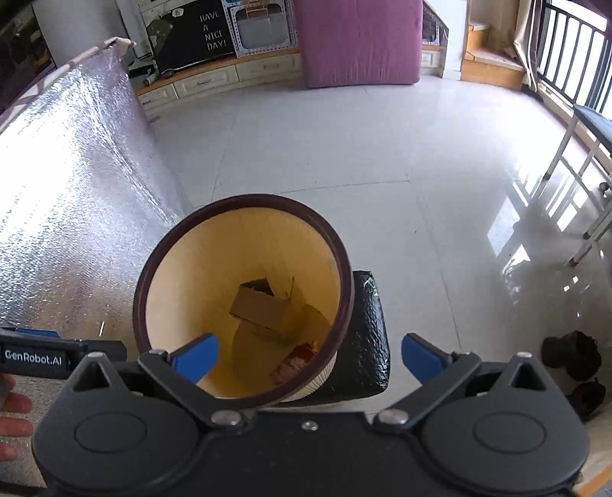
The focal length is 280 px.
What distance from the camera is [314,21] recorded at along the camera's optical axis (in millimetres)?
1117

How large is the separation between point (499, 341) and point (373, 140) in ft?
3.190

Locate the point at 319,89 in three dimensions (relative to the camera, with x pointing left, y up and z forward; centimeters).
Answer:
(-4.3, 107.4, 150.2)

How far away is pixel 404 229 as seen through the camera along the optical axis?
36.14 inches

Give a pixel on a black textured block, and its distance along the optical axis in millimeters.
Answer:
[367, 337], 512 millimeters

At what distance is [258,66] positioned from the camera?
4.988ft

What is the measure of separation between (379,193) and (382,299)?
1.379 ft

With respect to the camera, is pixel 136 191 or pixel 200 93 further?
pixel 200 93

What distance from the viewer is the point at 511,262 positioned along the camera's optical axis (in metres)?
0.804

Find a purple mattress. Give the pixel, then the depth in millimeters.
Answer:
[359,41], 1221 millimeters

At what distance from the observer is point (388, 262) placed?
0.863m

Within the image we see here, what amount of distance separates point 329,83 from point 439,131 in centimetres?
72.7

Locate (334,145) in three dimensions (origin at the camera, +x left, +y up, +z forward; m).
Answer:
(-0.094, 0.531, 1.186)

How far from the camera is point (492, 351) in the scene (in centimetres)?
67.5

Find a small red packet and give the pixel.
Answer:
[294,363]

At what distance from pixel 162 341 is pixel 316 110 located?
142.6 centimetres

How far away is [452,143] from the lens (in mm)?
1143

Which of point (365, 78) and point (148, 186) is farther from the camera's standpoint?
point (365, 78)

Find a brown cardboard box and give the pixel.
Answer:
(260,306)

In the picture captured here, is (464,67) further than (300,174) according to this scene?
Yes

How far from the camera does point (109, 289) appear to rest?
1.086 ft
